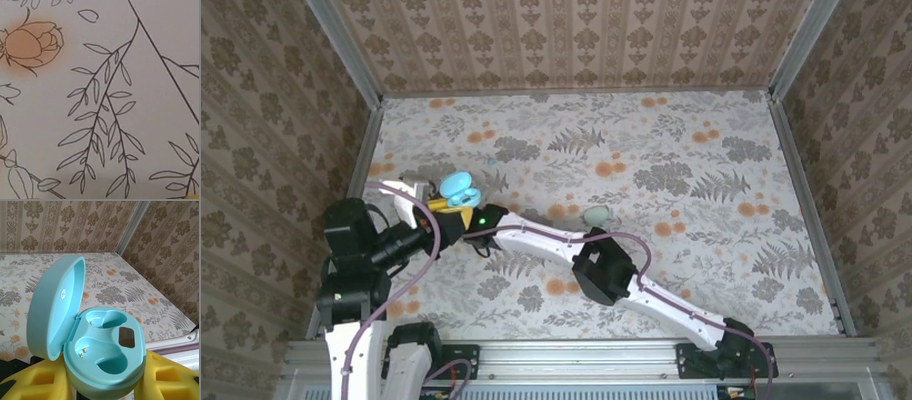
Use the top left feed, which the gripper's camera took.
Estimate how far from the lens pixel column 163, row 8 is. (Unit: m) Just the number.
0.116
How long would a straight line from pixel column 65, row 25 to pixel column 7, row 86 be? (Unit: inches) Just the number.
1.0
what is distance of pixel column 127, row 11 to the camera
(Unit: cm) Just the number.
11.8
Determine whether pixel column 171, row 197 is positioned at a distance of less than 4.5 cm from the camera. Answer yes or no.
no
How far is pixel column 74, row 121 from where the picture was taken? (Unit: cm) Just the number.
11.1
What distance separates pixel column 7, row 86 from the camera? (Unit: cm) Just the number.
11.8
